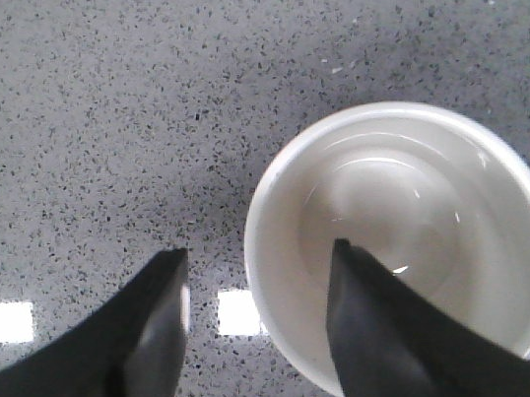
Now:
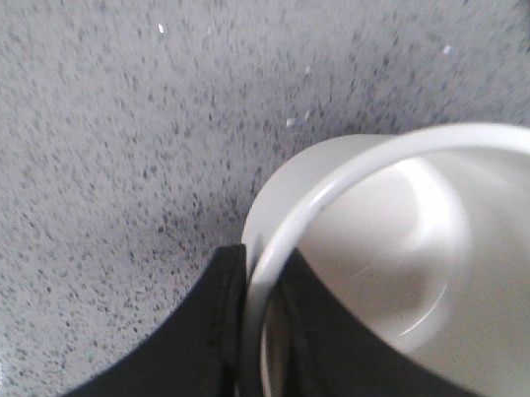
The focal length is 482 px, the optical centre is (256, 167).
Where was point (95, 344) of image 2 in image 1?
hidden
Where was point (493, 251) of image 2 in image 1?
hidden
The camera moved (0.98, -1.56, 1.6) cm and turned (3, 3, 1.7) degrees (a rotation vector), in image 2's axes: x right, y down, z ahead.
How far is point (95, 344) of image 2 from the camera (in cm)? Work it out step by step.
Same point in image 1: hidden, so can't triangulate
Depth ≈ 23.5 cm
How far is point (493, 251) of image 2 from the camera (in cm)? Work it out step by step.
Same point in image 1: hidden, so can't triangulate
Depth ≈ 16.7 cm
